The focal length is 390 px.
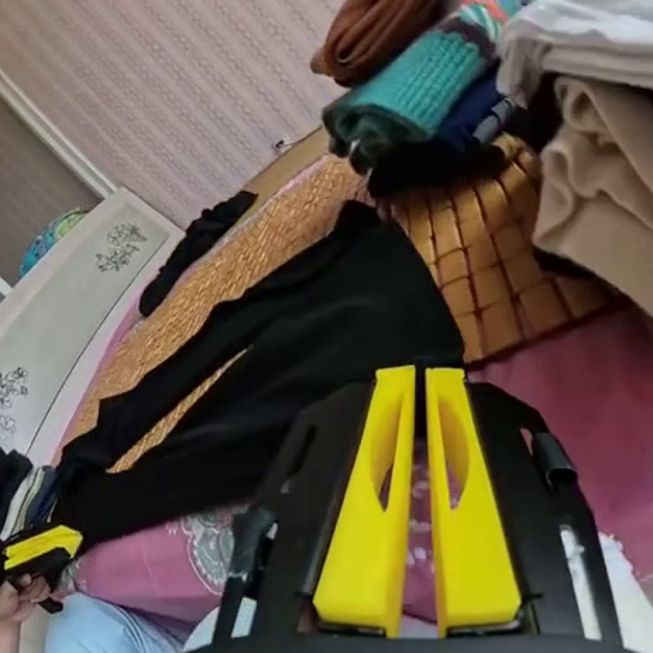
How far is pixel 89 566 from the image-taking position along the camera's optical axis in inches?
18.18

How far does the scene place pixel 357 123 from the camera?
1.176 ft

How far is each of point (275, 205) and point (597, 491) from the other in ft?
3.052

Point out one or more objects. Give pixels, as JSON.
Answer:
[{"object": "pants", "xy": [302, 356]}]

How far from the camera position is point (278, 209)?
0.899 metres

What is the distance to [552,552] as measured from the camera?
53 mm

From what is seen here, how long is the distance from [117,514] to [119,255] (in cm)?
173.5

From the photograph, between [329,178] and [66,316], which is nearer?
[329,178]

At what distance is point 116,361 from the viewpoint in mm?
1266

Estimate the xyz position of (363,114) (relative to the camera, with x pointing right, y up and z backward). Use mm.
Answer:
(26, 192, -334)

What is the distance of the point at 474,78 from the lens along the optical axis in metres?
0.293

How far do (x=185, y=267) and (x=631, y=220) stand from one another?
1.407m

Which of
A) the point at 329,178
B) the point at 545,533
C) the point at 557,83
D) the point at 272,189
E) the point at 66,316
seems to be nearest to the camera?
the point at 545,533

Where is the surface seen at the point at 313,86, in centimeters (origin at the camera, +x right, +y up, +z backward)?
(-10.3, 109.6, -167.1)

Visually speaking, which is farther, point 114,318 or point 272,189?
point 114,318

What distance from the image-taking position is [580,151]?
12.7 cm

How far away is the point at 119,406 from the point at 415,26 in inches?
28.05

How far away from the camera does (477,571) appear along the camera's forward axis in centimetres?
5.4
